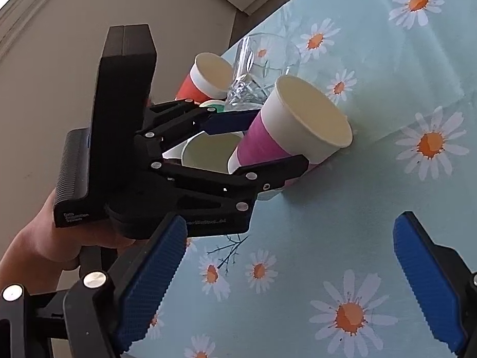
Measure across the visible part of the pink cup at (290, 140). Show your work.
Actual size ≈ 6.1 cm
Endpoints: (254, 119), (323, 160)
Apparent size = sqrt((323 - 254)^2 + (160 - 119)^2) = 80 px
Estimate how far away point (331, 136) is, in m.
0.232
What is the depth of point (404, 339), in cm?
15.6
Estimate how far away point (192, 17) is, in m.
1.391
